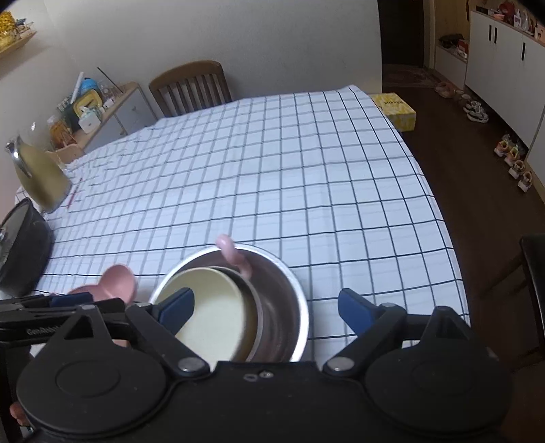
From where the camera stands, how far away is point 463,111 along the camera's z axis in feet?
5.032

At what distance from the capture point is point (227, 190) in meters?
0.433

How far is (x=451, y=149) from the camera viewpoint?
1321 mm

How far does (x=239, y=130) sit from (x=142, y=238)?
31.4 centimetres

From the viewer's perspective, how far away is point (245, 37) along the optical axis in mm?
930

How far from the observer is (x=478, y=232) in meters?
0.971

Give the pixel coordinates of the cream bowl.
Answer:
(211, 314)

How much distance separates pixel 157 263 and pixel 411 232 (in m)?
0.383

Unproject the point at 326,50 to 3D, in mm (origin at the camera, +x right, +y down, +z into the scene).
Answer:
(284, -876, 967)

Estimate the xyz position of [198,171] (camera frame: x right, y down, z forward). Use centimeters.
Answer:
(-13.7, -12.2, 48.7)

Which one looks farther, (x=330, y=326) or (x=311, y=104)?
(x=311, y=104)

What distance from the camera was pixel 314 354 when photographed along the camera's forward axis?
10.01 inches

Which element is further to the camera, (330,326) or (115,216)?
(115,216)

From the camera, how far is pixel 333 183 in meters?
0.388

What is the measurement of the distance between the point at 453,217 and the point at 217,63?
1374mm

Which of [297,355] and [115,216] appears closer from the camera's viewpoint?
[297,355]

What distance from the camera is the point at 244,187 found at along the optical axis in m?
0.426

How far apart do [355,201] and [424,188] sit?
0.399 feet
